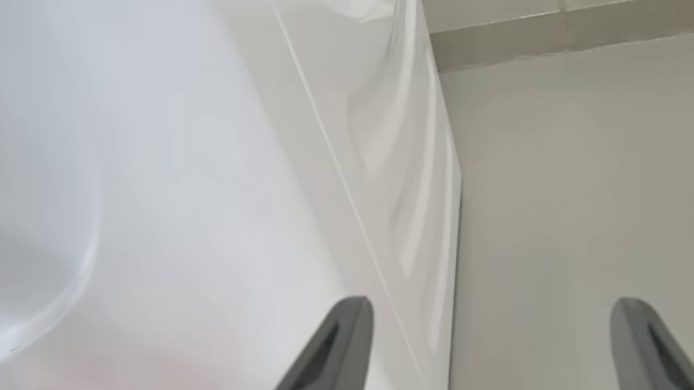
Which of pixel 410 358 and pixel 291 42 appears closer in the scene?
pixel 291 42

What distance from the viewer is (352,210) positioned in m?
0.35

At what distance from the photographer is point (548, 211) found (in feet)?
2.17

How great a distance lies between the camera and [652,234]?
58.0cm

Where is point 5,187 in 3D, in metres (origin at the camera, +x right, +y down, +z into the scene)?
(-0.172, -0.003, 0.344)

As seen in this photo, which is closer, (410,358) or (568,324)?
(410,358)

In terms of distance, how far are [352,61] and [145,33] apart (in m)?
0.16

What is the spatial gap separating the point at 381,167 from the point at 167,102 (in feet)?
0.57

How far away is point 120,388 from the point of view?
0.42 m

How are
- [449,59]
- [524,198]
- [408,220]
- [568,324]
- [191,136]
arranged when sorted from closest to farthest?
[191,136], [408,220], [568,324], [524,198], [449,59]

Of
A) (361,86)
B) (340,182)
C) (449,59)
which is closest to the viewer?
(340,182)

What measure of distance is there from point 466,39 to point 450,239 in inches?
18.70

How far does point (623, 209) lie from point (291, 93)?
0.47m

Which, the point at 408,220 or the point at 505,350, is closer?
the point at 408,220

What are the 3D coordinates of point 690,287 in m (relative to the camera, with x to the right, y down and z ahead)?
(0.320, 0.087, 0.514)

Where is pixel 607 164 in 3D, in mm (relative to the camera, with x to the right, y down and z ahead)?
(311, -36, 686)

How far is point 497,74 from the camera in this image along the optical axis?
0.94 meters

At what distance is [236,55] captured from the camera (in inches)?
9.83

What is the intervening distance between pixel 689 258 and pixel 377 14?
1.242ft

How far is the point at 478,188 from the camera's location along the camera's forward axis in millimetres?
732

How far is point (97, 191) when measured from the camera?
313 mm

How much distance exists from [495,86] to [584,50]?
6.18 inches

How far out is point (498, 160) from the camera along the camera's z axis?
764mm
